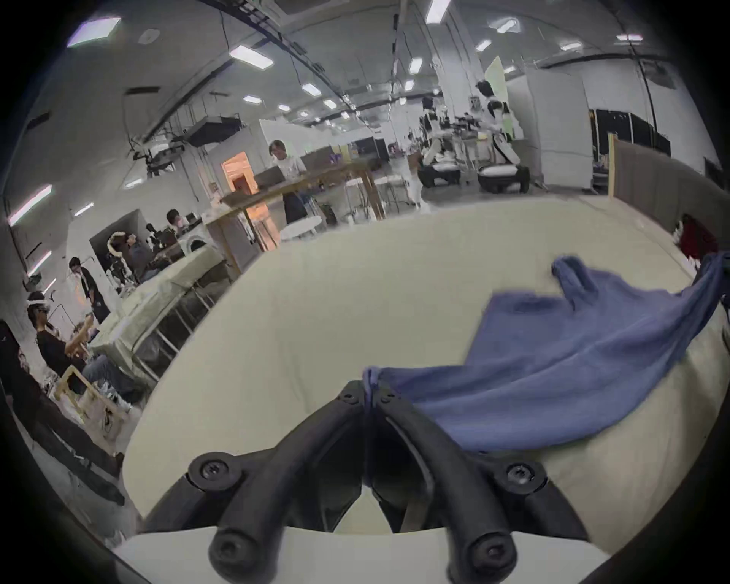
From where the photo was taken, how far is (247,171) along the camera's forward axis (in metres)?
5.537

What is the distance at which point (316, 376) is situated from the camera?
1.093ft

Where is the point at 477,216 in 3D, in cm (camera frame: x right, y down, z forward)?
(40.5, -27.8, 68.7)

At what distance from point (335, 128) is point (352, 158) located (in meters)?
6.813

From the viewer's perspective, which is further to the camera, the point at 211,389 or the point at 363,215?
the point at 363,215

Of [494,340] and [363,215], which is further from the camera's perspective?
[363,215]

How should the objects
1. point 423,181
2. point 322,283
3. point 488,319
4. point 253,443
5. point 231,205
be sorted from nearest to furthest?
point 253,443 → point 488,319 → point 322,283 → point 231,205 → point 423,181

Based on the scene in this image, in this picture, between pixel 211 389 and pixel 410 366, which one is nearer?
pixel 410 366

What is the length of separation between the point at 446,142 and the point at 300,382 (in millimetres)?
3972

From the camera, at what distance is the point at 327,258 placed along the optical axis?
715 mm

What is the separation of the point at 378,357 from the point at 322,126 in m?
8.624

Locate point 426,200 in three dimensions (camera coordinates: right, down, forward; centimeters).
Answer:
(78.6, -120.1, 260.1)

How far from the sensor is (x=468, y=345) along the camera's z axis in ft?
0.995

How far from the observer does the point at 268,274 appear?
76.1 centimetres

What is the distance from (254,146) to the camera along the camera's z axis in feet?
16.343

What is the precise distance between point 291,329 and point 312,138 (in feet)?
27.741

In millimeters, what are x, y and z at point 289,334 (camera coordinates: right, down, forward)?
(-164, 88, 440)

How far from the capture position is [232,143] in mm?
4867

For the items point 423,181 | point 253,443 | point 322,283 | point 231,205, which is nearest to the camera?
point 253,443

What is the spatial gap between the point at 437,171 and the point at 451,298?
10.949 ft

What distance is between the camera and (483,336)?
0.301 metres

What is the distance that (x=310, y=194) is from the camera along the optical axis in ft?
8.274

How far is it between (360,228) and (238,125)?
719.6cm
